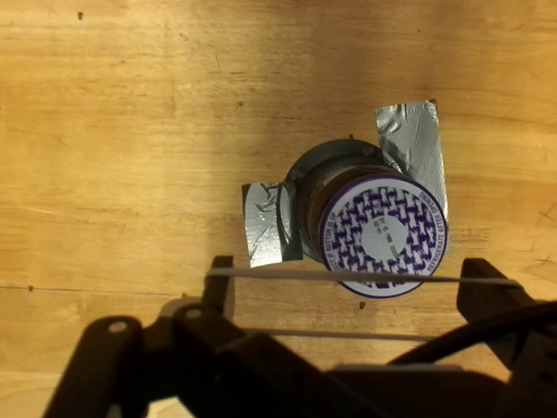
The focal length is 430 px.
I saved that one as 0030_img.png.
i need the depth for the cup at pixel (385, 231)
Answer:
8.3 inches
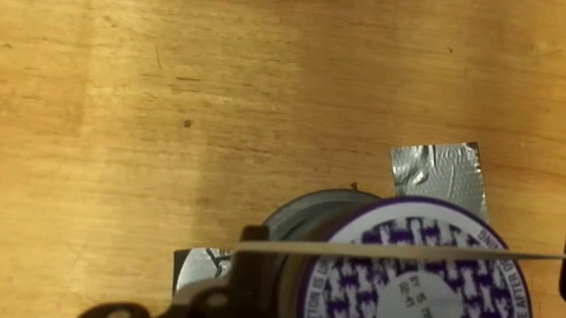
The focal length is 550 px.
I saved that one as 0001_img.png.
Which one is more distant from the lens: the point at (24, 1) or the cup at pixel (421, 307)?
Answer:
The point at (24, 1)
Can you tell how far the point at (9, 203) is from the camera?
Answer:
10.9 inches
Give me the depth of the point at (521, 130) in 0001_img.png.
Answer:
11.5 inches
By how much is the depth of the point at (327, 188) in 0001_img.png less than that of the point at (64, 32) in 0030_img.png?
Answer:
1.8 inches
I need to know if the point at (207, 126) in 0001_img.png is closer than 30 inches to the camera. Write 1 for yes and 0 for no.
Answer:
1
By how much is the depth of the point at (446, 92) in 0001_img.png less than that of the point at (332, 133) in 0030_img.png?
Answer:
1.9 inches
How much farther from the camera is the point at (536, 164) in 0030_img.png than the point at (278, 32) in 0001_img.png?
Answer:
1.9 inches
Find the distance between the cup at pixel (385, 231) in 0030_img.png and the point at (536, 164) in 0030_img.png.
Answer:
8.2 inches
